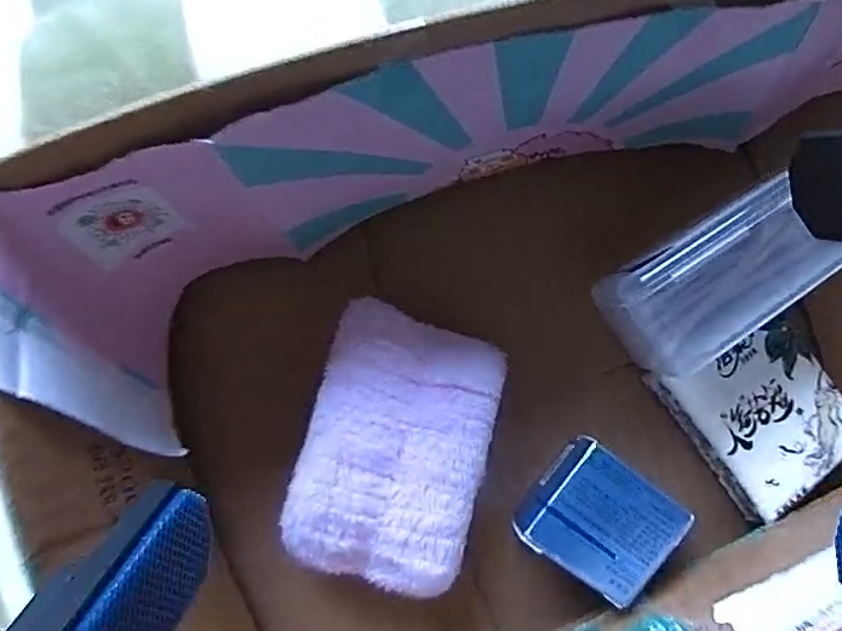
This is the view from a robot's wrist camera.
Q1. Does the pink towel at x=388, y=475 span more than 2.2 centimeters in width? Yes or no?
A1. Yes

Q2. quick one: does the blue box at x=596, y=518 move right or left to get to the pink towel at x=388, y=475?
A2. Left

